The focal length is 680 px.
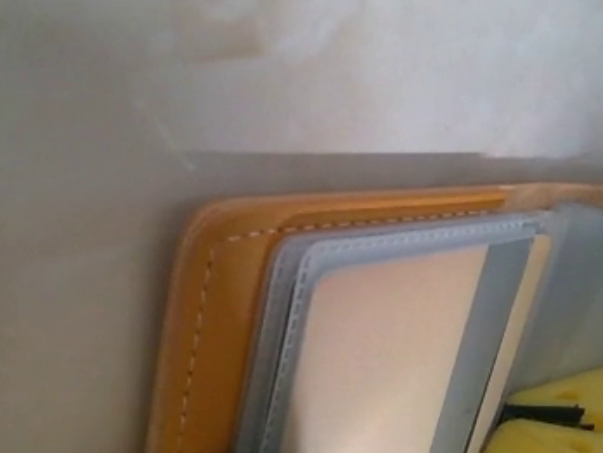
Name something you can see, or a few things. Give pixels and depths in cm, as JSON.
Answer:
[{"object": "pale gold credit card", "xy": [392, 358], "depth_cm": 10.2}, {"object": "orange cover", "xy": [201, 323], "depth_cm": 7.9}]

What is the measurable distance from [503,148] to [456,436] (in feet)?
0.170

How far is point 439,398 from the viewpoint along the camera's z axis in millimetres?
115

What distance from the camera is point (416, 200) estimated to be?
0.320 ft

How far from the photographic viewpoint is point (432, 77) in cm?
9.7

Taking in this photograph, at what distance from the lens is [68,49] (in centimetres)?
6.4

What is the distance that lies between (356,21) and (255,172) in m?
0.022

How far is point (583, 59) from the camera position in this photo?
12.0 centimetres

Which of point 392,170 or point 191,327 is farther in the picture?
point 392,170

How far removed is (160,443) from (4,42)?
0.167 ft

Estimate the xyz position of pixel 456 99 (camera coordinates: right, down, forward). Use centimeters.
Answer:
(2.3, -1.9, 10.3)

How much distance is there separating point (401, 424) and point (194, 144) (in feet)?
0.198

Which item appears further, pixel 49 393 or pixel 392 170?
pixel 392 170

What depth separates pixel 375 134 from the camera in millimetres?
94

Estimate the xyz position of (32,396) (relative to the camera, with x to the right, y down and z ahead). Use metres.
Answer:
(-0.030, 0.019, 0.075)

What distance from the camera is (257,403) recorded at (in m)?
0.087

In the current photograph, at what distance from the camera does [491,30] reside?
10.2 cm
